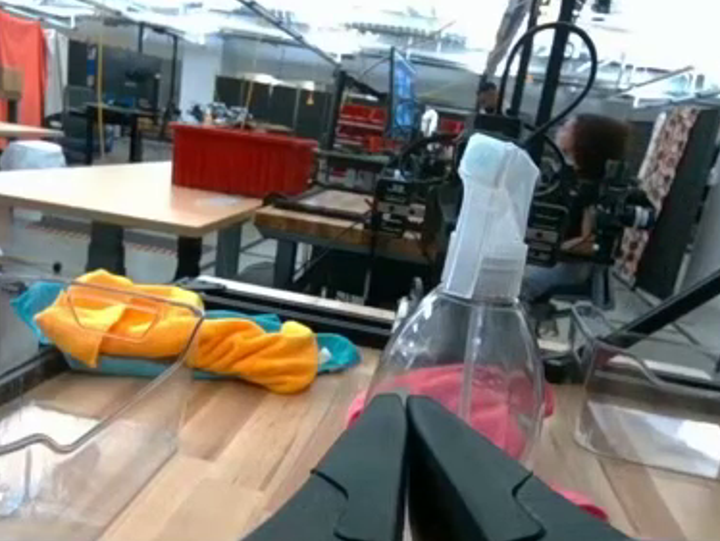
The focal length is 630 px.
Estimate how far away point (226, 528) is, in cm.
39.9
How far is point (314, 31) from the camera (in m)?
5.10
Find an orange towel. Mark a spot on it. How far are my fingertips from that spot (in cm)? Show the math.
Where the fingertips would meet: pixel (410, 428), depth ≈ 11.0 cm
Orange towel: pixel (99, 322), depth ≈ 58.1 cm
Forward = object depth - fingertip depth = 58.1 - 11.0 = 47.1 cm
Right of the fingertips ≈ -24.7 cm
Down from the fingertips ≈ -1.6 cm
Distance = √(forward² + right² + down²) = √(47.1² + (-24.7)² + (-1.6)²) = 53.2 cm
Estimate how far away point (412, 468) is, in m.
0.09
